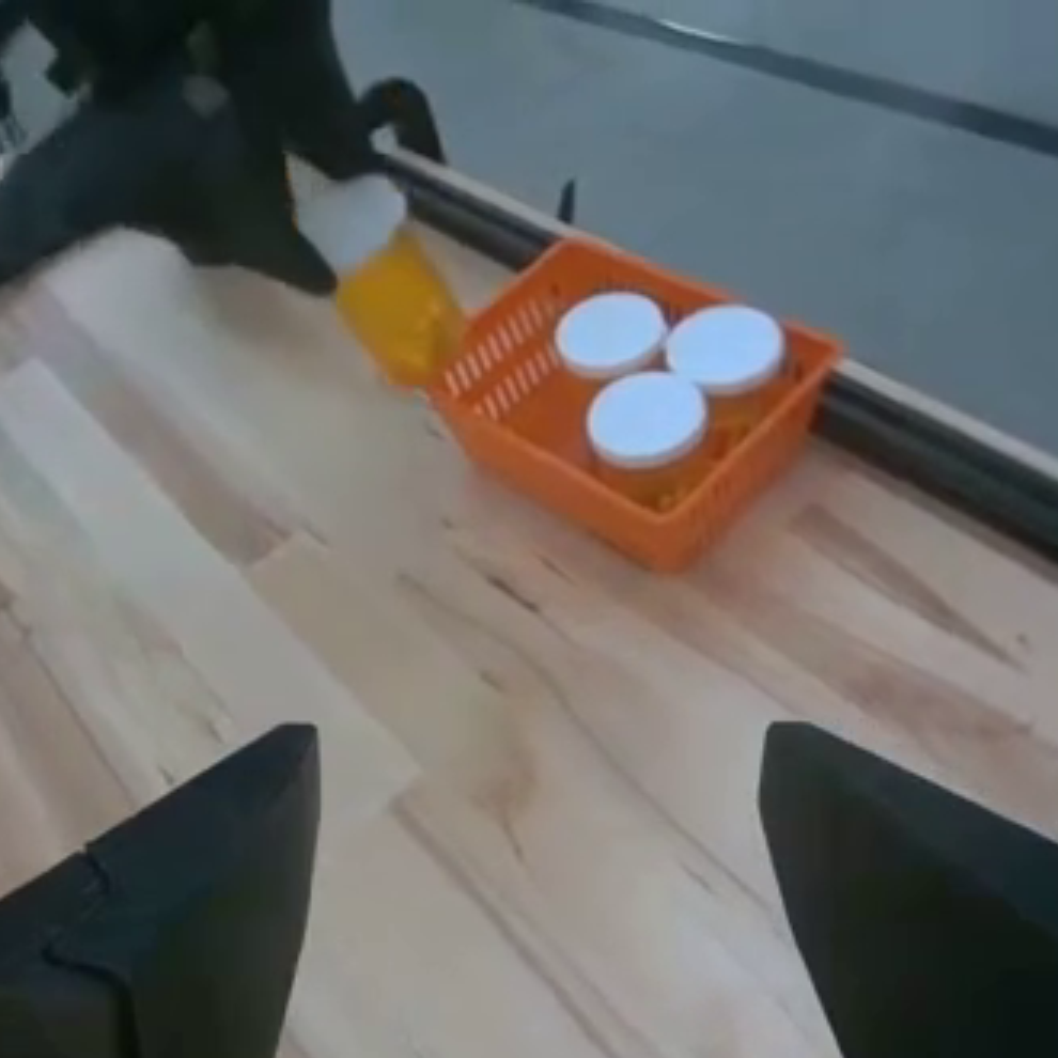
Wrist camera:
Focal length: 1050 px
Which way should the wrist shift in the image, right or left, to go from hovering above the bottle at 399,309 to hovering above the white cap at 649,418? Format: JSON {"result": "right"}
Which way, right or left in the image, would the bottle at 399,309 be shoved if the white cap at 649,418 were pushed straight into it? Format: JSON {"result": "left"}
